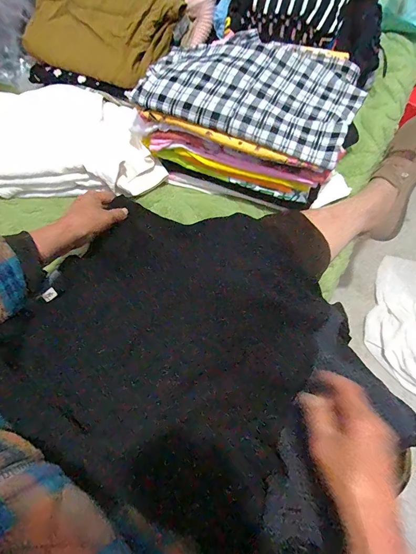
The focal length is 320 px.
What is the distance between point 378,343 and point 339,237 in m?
0.48

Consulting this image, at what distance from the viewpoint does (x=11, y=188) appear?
1.871 ft

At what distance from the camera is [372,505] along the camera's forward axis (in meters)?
0.24

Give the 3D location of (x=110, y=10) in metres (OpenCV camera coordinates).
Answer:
(-0.168, -0.459, 0.549)

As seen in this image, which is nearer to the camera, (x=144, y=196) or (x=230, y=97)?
(x=230, y=97)

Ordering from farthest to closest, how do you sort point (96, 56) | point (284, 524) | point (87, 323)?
point (96, 56) → point (87, 323) → point (284, 524)

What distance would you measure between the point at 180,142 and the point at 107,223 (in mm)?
165

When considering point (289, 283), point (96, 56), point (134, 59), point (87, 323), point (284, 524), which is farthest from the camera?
point (96, 56)

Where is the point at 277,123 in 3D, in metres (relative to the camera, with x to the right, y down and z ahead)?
(0.092, -0.204, 0.424)

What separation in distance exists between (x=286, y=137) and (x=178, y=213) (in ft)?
0.70

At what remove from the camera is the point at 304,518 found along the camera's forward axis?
0.29m

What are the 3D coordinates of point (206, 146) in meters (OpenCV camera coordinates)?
(-0.002, -0.193, 0.472)

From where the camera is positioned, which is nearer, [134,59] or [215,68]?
[215,68]

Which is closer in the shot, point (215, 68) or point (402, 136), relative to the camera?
point (215, 68)

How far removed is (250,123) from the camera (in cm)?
42.4

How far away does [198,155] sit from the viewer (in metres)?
0.50

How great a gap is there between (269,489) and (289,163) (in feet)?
1.26

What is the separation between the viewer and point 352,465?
0.852 ft

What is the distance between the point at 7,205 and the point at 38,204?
6.3cm

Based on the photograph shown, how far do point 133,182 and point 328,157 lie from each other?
0.32 metres

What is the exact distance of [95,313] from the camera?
17.07 inches

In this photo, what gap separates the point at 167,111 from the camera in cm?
44.8

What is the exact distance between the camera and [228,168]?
49.7cm
